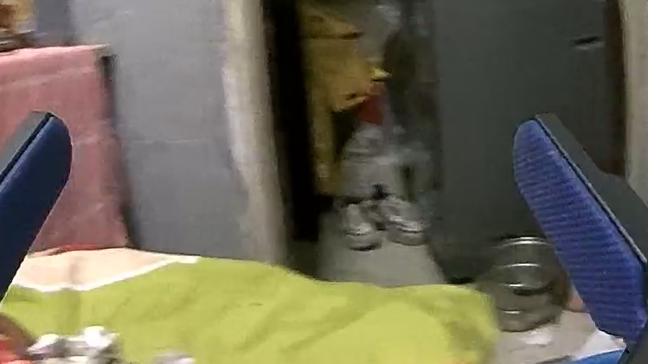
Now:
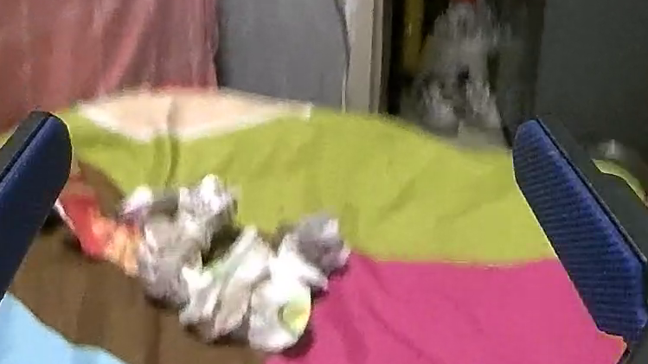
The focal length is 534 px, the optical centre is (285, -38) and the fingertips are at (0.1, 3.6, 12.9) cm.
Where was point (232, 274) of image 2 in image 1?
out of view
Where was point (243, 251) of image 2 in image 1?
out of view
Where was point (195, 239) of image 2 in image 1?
out of view
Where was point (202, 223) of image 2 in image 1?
[89, 361]
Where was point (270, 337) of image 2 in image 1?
out of view
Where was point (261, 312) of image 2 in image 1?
out of view
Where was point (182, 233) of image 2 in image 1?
out of view
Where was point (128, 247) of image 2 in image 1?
out of view
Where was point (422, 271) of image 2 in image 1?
out of view
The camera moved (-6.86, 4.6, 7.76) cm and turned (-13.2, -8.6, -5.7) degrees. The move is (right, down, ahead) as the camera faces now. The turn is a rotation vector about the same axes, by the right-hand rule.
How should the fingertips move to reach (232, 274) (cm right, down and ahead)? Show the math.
Same point in image 1: out of view, so can't triangulate
Depth by eye: about 22.8 cm
Right of the camera: about -2.6 cm
Down from the camera: about 15.3 cm
Offset = (right, down, depth) - fingertips = (-2.6, 15.3, 22.8) - (0.1, 3.6, 12.9) = (-2.7, 11.7, 9.9) cm
Would the fingertips close on that exact spot? no
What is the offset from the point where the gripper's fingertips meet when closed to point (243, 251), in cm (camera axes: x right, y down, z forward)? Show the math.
Same point in image 1: out of view, so can't triangulate
Depth by eye: about 23.8 cm
Right of the camera: about -2.1 cm
Down from the camera: about 14.4 cm
Offset = (right, down, depth) - fingertips = (-2.1, 14.4, 23.8) - (0.1, 3.6, 12.9) = (-2.2, 10.8, 10.9) cm
Would the fingertips close on that exact spot? no
